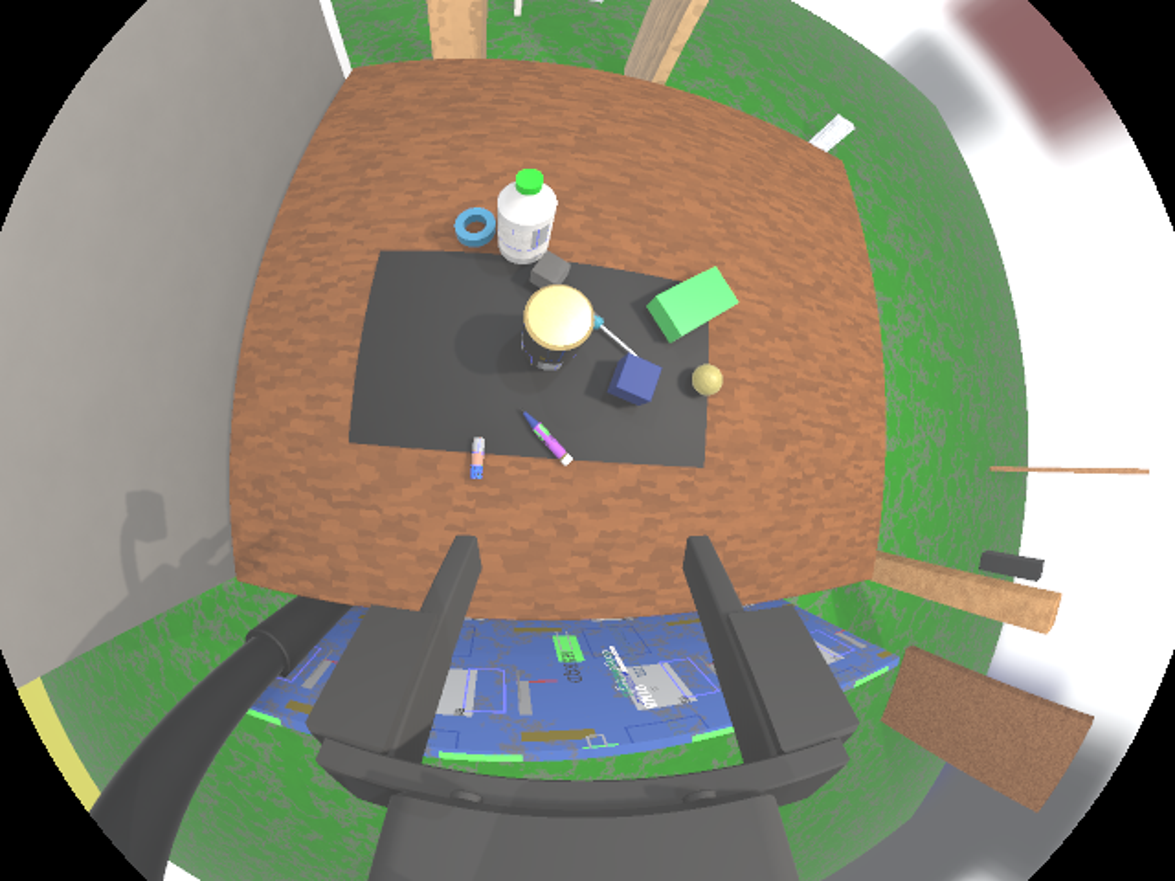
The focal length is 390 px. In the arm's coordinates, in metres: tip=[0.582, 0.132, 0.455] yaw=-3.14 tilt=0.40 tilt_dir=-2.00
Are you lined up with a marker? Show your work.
Marker: pixel (548, 439)
Where the gripper would land: (528, 474)
Offset right in the picture ≈ 0.022 m
Offset up in the picture ≈ 0.044 m
Picture right, in the arm's axes = (cos(yaw), sin(yaw)) = (cos(-3.14), sin(-3.14)) = (-1.000, -0.002)
Picture up, in the arm's axes = (-sin(yaw), cos(yaw)) = (0.002, -1.000)
Move = offset right * picture right + offset up * picture up = 0.022 * (-1.000, -0.002) + 0.044 * (0.002, -1.000) = (-0.022, -0.044) m
New position = tip + move = (0.582, 0.132) + (-0.022, -0.044) = (0.560, 0.088) m
Length of the move = sqrt((-0.022)^2 + (-0.044)^2) = 0.049 m
Lined up (within 0.02 m)? 0.049 >= 0.02, so no
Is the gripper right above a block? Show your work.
Block: pixel (634, 379)
Where the gripper would land: (528, 474)
Offset right in the picture ≈ 0.122 m
Offset up in the picture ≈ 0.118 m
Picture right, in the arm's axes = (cos(yaw), sin(yaw)) = (cos(-3.14), sin(-3.14)) = (-1.000, -0.002)
Picture up, in the arm's axes = (-sin(yaw), cos(yaw)) = (0.002, -1.000)
Move = offset right * picture right + offset up * picture up = 0.122 * (-1.000, -0.002) + 0.118 * (0.002, -1.000) = (-0.122, -0.118) m
New position = tip + move = (0.582, 0.132) + (-0.122, -0.118) = (0.460, 0.014) m
Length of the move = sqrt((-0.122)^2 + (-0.118)^2) = 0.170 m
Lined up (within 0.02 m)? 0.170 >= 0.02, so no
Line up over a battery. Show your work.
Battery: pixel (478, 457)
Where the gripper would land: (528, 474)
Offset right in the picture ≈ -0.063 m
Offset up in the picture ≈ 0.020 m
Picture right, in the arm's axes = (cos(yaw), sin(yaw)) = (cos(-3.14), sin(-3.14)) = (-1.000, -0.002)
Picture up, in the arm's axes = (-sin(yaw), cos(yaw)) = (0.002, -1.000)
Move = offset right * picture right + offset up * picture up = -0.063 * (-1.000, -0.002) + 0.020 * (0.002, -1.000) = (0.063, -0.020) m
New position = tip + move = (0.582, 0.132) + (0.063, -0.020) = (0.645, 0.112) m
Length of the move = sqrt(0.063^2 + (-0.020)^2) = 0.066 m
Lined up before the move (within 0.02 m)? 0.066 >= 0.02, so no
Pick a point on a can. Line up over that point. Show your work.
Can: pixel (555, 325)
Where the gripper would land: (528, 474)
Offset right in the picture ≈ 0.019 m
Offset up in the picture ≈ 0.157 m
Picture right, in the arm's axes = (cos(yaw), sin(yaw)) = (cos(-3.14), sin(-3.14)) = (-1.000, -0.002)
Picture up, in the arm's axes = (-sin(yaw), cos(yaw)) = (0.002, -1.000)
Move = offset right * picture right + offset up * picture up = 0.019 * (-1.000, -0.002) + 0.157 * (0.002, -1.000) = (-0.019, -0.157) m
New position = tip + move = (0.582, 0.132) + (-0.019, -0.157) = (0.563, -0.025) m
Length of the move = sqrt((-0.019)^2 + (-0.157)^2) = 0.158 m
Lined up before the move (within 0.02 m)? 0.158 >= 0.02, so no
